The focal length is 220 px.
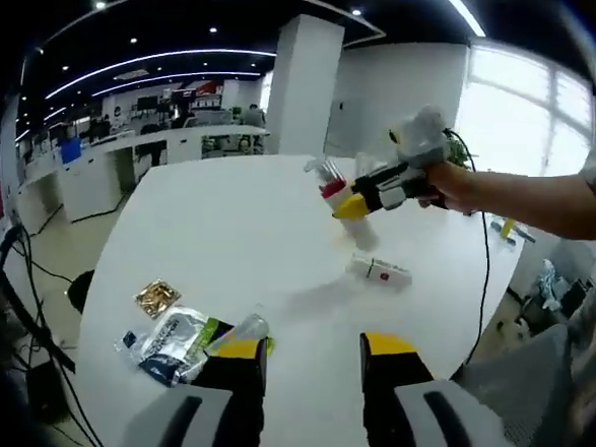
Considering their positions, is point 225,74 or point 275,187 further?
point 225,74

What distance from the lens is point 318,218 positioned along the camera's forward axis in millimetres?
529

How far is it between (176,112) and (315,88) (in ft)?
8.147

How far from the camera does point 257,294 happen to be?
11.87 inches

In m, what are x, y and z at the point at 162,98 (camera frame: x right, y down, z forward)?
(-3.218, -3.012, 3.693)

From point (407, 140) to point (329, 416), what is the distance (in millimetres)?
328

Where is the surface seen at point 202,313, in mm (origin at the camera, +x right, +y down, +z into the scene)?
(-133, 120, 256)

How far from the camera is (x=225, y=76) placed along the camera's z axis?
436.7 cm

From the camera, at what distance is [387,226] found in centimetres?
54.7

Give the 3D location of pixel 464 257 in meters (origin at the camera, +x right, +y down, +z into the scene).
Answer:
(0.454, 0.085, 0.454)

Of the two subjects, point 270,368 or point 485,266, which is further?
point 485,266

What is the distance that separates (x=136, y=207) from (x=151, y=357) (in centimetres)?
47.2

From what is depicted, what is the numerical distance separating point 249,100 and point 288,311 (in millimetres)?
5818

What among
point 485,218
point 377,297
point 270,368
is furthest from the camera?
point 485,218

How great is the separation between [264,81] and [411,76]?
3.930 metres

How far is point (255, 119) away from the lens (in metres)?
3.707

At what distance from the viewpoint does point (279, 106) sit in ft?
8.444

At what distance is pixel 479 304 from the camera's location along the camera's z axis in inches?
11.87

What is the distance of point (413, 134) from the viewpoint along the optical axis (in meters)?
0.218

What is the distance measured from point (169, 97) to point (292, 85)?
138.51 inches

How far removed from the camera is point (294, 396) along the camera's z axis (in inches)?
6.86

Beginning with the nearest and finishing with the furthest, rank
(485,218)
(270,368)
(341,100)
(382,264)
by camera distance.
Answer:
(270,368), (382,264), (485,218), (341,100)

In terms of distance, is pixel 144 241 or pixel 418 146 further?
pixel 144 241
